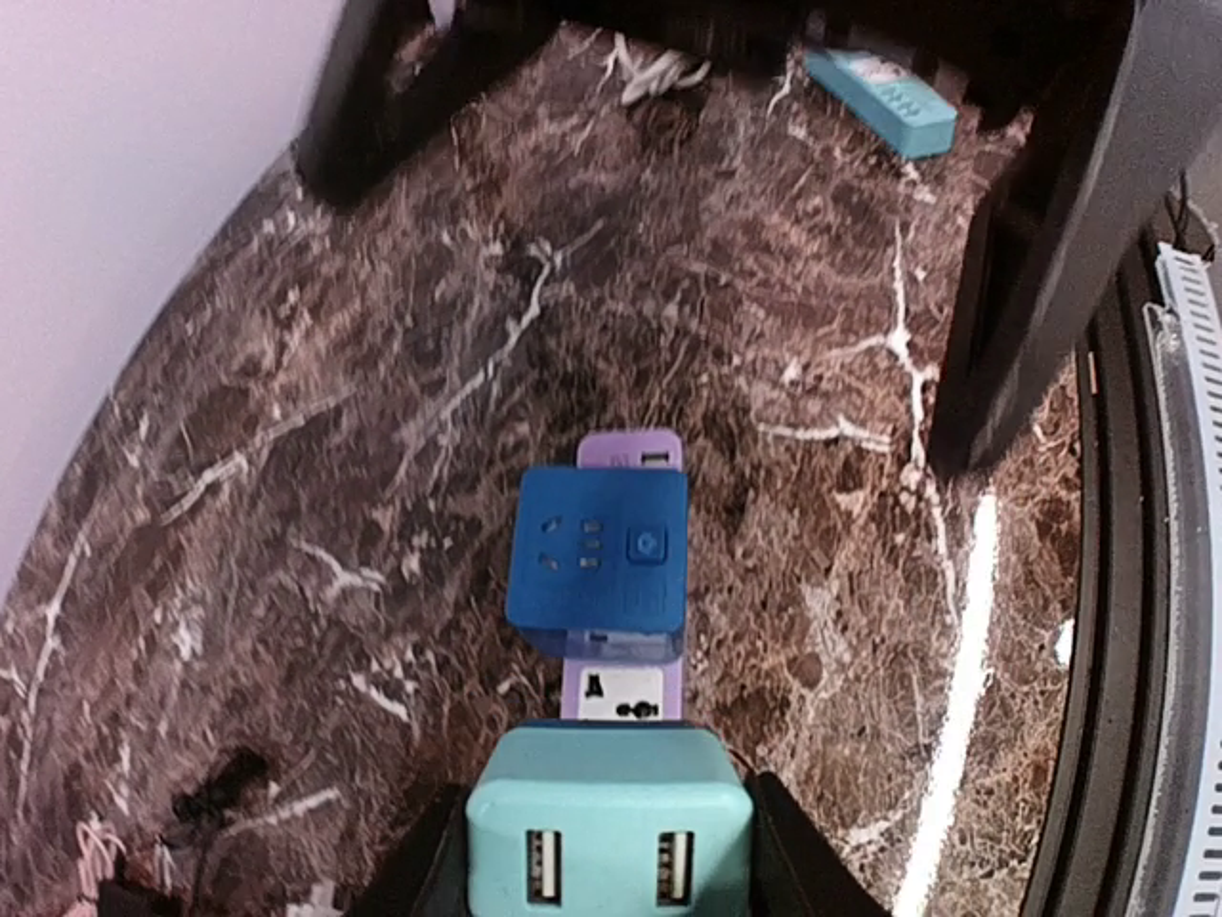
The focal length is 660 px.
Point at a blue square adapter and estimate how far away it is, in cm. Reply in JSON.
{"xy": [600, 533], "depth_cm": 21.9}
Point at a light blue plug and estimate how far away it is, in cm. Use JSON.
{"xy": [608, 820], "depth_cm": 7.9}
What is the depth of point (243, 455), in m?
0.388
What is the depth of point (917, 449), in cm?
30.5
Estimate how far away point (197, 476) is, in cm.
38.9
